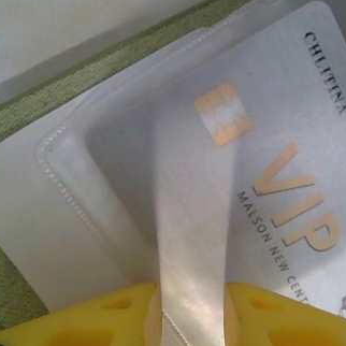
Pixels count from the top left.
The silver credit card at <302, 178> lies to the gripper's right.
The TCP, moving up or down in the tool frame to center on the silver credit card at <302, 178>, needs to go 2.6 cm up.
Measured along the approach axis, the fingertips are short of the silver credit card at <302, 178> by 1.0 cm.
